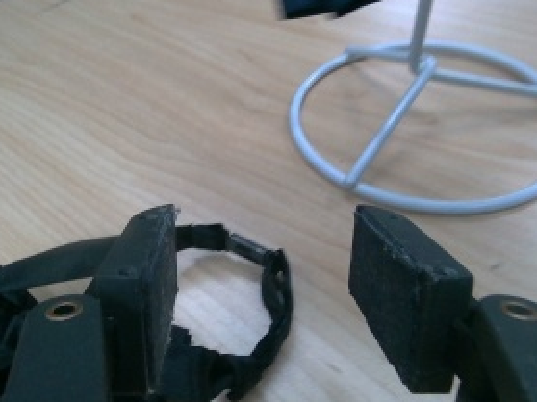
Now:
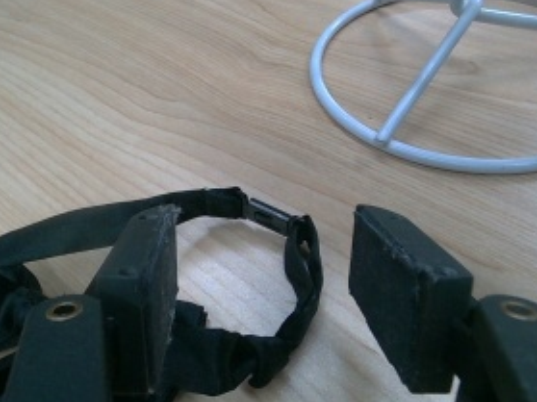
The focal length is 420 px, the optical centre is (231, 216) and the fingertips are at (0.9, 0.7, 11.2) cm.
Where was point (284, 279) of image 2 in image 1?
[261, 305]
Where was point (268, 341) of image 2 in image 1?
[244, 360]
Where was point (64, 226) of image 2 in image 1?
[65, 255]
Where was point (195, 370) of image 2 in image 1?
[179, 382]
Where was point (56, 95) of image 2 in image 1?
[59, 134]
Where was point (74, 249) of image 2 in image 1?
[74, 276]
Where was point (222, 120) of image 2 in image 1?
[209, 161]
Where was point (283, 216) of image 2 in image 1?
[260, 249]
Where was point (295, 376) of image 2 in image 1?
[268, 391]
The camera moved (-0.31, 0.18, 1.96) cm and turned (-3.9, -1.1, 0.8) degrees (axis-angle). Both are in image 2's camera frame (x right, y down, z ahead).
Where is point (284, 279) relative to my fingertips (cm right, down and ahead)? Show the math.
Same point in image 1: (261, 305)
Lens distortion: small
Without the rotation = (261, 305) rotated by (3.9, 1.1, -0.8) degrees = (270, 275)
Parallax in x = 270 - 284 = -14 px
Pixels from centre = 270 - 231 = 39 px
Depth = (focal length · move right - pixels from centre · move ahead) / parallax = (420 · (-0.31) - 39 · 1.96) / (-14) = (-130.2 - 76.44) / (-14) = -206.64 / (-14) = 14.8 cm
Right of the camera = (x - centre x) · depth / focal length = (284 - 231) · 14.8 / 420 = 1.9 cm
Down from the camera = (y - centre y) · depth / focal length = (279 - 216) · 14.8 / 420 = 2.2 cm
From the fingertips = (right, down, depth) - fingertips = (1.9, 2.2, 14.8) - (0.9, 0.7, 11.2) = (1.0, 1.5, 3.6) cm
Would closing now pinch that exact spot? no
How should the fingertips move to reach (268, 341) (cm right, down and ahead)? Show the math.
Same point in image 1: (244, 360)
Lens distortion: small
Without the rotation = (244, 360) rotated by (3.9, 1.1, -0.8) degrees = (254, 329)
Parallax in x = 254 - 268 = -14 px
Pixels from centre = 254 - 231 = 23 px
Depth = (focal length · move right - pixels from centre · move ahead) / parallax = (420 · (-0.31) - 23 · 1.96) / (-14) = (-130.2 - 45.08) / (-14) = -175.28 / (-14) = 12.5 cm
Right of the camera = (x - centre x) · depth / focal length = (268 - 231) · 12.5 / 420 = 1.1 cm
Down from the camera = (y - centre y) · depth / focal length = (341 - 216) · 12.5 / 420 = 3.7 cm
From the fingertips = (right, down, depth) - fingertips = (1.1, 3.7, 12.5) - (0.9, 0.7, 11.2) = (0.2, 3.0, 1.3) cm
Would closing now pinch that exact spot? no
